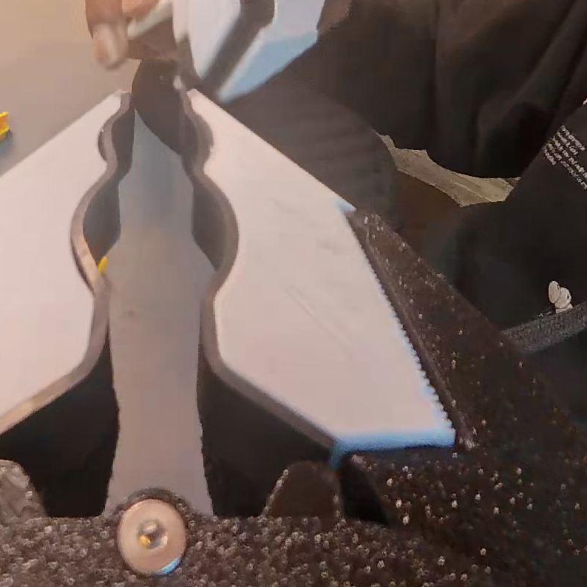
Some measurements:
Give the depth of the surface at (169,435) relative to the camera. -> 21.8 cm
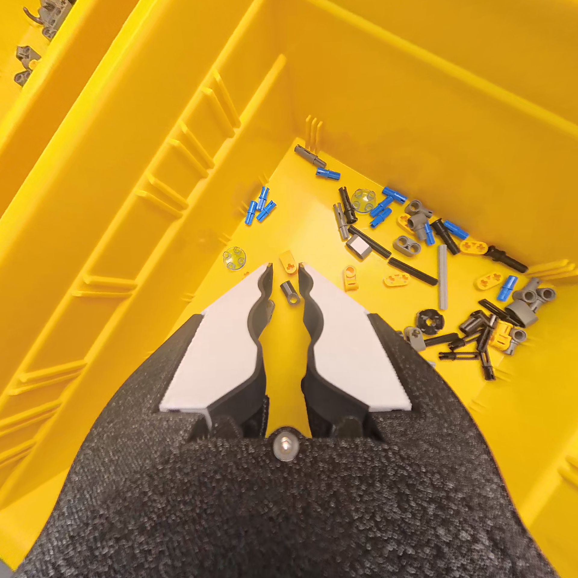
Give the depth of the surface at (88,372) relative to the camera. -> 12.3 cm
